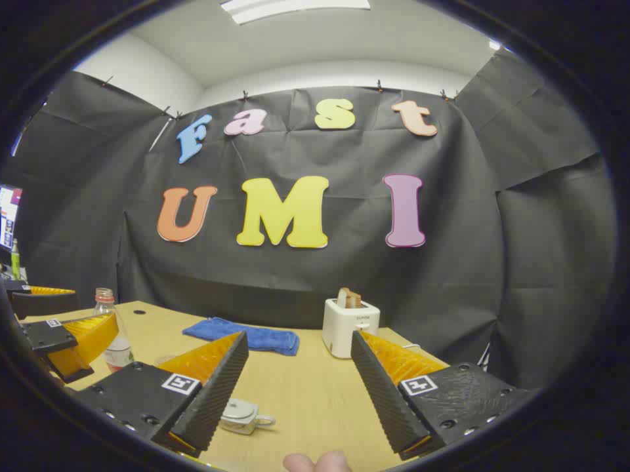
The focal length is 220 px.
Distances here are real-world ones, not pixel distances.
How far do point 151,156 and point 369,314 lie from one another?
1.436 m

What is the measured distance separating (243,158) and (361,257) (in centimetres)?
69.3

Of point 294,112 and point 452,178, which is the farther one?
point 294,112

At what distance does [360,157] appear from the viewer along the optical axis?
78.7 cm

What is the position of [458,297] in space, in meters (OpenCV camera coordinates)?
(0.552, 0.261, 0.628)

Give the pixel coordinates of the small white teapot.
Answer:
(242, 416)

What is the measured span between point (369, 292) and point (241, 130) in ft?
3.366

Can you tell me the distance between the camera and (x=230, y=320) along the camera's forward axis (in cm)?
71.8

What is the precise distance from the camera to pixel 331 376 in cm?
38.6

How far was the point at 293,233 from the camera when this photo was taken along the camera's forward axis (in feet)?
2.482

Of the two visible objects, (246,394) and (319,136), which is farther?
(319,136)

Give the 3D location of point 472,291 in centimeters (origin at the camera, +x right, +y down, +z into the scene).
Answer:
(61.6, 23.5, 61.1)

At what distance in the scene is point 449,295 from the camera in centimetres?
64.1

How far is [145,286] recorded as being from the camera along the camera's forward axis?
75.0cm

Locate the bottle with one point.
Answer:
[119, 354]

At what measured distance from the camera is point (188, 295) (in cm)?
72.6

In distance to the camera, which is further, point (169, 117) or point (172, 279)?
point (169, 117)

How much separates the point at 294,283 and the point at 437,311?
22.06 inches

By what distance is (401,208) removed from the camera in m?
0.702
